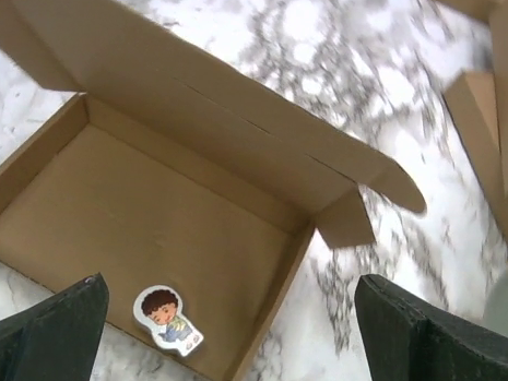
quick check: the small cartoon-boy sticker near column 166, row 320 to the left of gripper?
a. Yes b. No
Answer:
a
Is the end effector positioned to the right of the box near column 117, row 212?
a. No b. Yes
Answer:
b
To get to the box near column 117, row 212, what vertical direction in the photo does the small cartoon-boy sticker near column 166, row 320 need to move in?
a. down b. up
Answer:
b
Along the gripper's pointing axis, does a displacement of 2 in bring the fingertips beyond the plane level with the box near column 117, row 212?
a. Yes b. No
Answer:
b
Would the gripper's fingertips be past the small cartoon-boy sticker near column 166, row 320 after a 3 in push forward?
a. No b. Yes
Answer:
b
